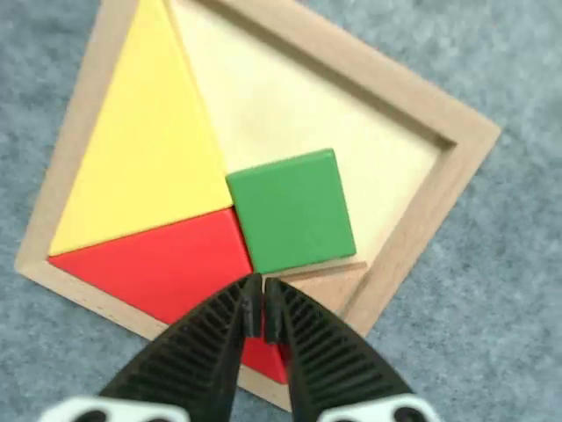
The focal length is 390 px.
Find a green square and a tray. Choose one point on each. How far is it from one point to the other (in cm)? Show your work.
Green square: at (291, 210), depth ≈ 12.9 cm
Tray: at (458, 166), depth ≈ 12.4 cm
Gap in the image plane ≈ 5.4 cm
Depth gap = 12.9 - 12.4 = 0.5 cm
Total distance = √(gap in the image plane² + depth gap²) = √(5.4² + 0.5²) = 5.4 cm
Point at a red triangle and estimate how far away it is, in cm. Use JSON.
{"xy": [168, 268], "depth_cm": 13.6}
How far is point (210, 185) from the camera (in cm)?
12.8
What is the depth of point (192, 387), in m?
0.080
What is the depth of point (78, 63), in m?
0.129
